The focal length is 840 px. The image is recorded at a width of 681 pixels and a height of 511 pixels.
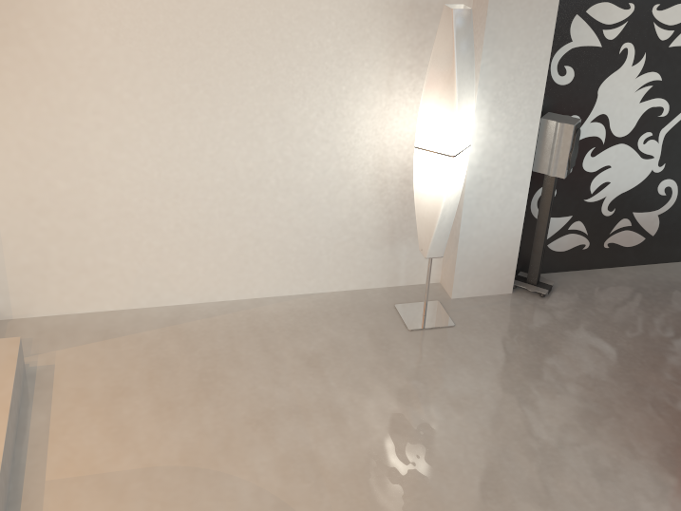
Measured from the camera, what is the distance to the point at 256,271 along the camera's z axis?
491 cm

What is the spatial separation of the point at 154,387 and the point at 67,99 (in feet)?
4.89

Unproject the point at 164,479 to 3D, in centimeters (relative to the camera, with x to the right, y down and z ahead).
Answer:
(-75, 95, 364)

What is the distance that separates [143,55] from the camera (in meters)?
4.18

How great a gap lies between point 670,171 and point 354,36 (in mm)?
2300

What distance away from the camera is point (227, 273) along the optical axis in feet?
16.0

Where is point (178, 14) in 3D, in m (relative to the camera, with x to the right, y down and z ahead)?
(-0.80, -1.18, 4.12)

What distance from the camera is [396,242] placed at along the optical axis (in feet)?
16.6

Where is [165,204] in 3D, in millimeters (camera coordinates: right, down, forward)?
(-947, -276, 4575)

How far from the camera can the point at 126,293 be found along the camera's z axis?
4.77 metres

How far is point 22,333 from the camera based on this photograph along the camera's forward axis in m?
4.55

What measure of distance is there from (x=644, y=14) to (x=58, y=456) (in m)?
3.86

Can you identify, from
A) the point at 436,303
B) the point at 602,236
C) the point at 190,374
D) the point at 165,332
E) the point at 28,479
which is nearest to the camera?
the point at 28,479

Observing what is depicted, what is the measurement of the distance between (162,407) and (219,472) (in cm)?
53

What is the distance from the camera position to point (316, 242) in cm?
492

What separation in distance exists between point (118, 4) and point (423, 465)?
2.59 m

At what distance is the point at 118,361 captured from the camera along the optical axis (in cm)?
438

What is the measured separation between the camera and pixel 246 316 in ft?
15.8

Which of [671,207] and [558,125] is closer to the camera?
[558,125]

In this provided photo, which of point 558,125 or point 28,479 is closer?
point 28,479

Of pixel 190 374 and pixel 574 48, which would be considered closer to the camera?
pixel 190 374

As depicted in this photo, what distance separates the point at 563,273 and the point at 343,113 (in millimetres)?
1904

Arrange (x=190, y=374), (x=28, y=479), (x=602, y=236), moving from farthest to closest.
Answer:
1. (x=602, y=236)
2. (x=190, y=374)
3. (x=28, y=479)
